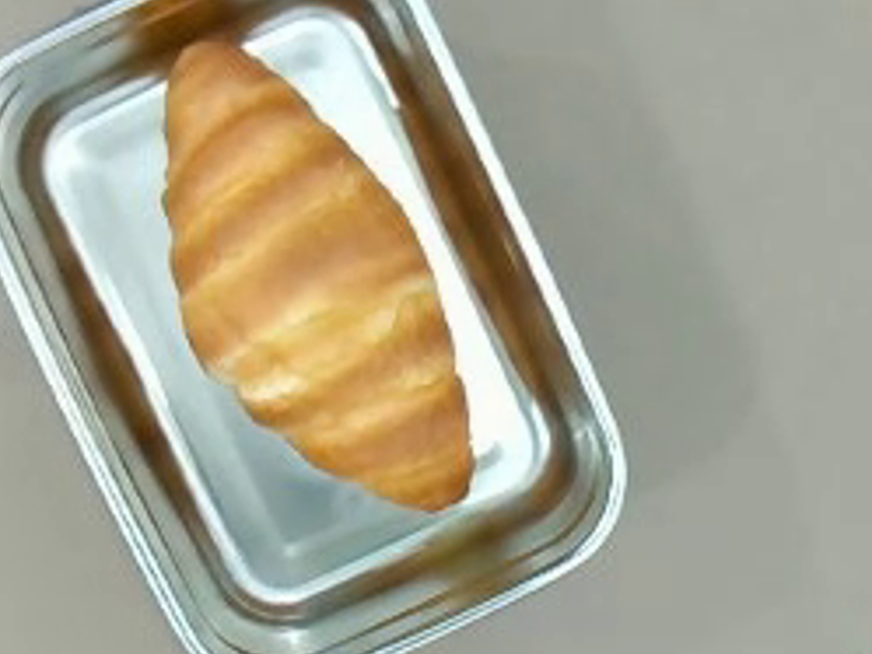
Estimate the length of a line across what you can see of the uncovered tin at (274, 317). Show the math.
Real size ~ 14.1 cm
Endpoints: (65, 413), (518, 206)
Apparent size = sqrt((518 - 65)**2 + (413 - 206)**2) = 498 px
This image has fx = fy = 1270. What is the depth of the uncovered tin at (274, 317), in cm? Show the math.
Distance = focal length * real size / apparent size = 1270 * 14.1 / 498 = 36.0 cm
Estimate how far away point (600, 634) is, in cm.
39.0
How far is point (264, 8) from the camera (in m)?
0.362
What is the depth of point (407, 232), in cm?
33.8
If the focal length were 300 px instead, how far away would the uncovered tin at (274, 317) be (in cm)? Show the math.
Distance = focal length * real size / apparent size = 300 * 14.1 / 498 = 8.5 cm
